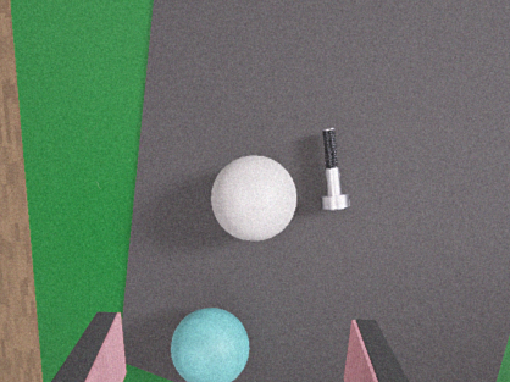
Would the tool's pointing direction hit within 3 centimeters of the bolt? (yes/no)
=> No.
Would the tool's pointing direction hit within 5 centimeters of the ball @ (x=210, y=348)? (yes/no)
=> No.
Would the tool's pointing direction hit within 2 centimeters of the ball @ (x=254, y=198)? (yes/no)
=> Yes.
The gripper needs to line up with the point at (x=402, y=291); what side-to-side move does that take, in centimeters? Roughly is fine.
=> That's 11 centimeters right.
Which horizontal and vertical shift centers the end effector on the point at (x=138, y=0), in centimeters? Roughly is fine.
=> Move the gripper 8 centimeters left and 11 centimeters up.
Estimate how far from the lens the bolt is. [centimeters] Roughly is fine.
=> The camera is 30 centimeters from the bolt.
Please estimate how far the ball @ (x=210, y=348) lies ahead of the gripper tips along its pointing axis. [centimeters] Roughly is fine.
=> 13 centimeters forward.
